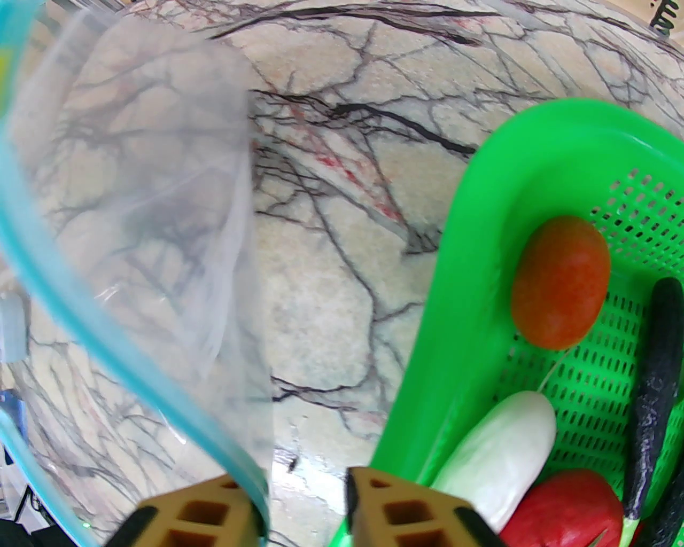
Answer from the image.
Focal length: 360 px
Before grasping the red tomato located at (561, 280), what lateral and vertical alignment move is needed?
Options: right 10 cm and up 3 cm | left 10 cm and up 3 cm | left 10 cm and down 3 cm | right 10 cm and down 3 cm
right 10 cm and up 3 cm
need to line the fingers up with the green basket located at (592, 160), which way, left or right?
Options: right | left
right
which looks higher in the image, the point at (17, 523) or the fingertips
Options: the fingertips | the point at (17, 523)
the fingertips
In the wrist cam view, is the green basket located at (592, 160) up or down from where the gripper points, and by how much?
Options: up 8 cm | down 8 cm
up 8 cm
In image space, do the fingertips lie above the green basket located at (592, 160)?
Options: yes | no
no
